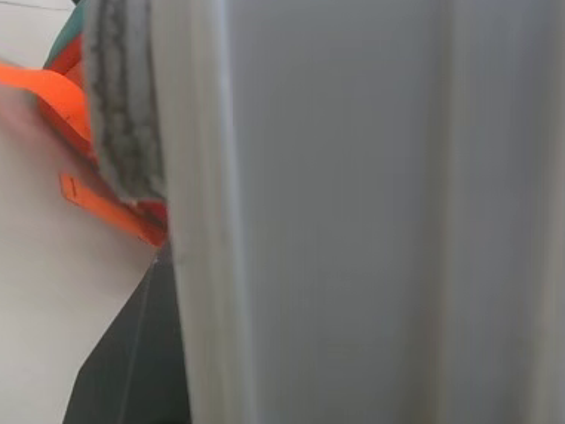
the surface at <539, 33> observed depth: 5.3 centimeters.
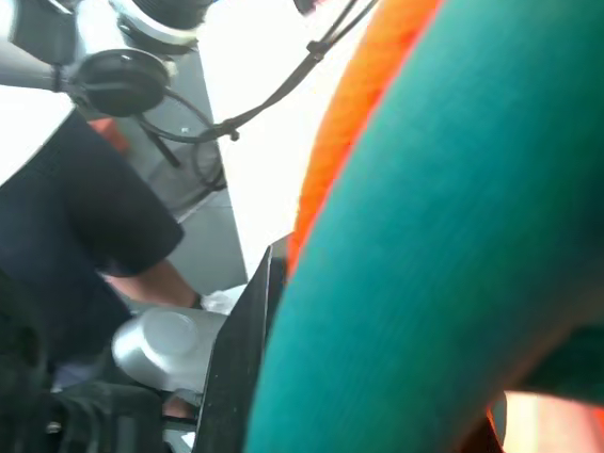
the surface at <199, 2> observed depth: 26.2 centimeters.
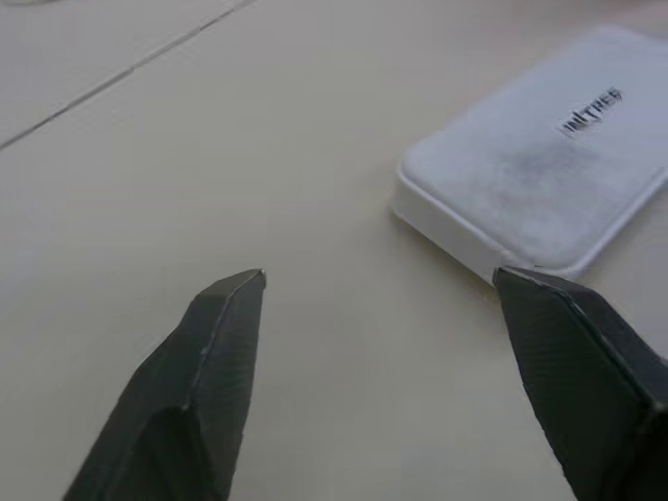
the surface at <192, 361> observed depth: 6.2 centimeters.
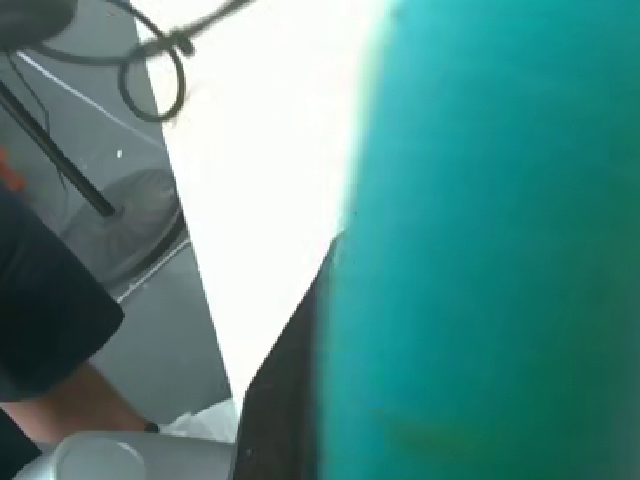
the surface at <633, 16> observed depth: 6.9 centimeters.
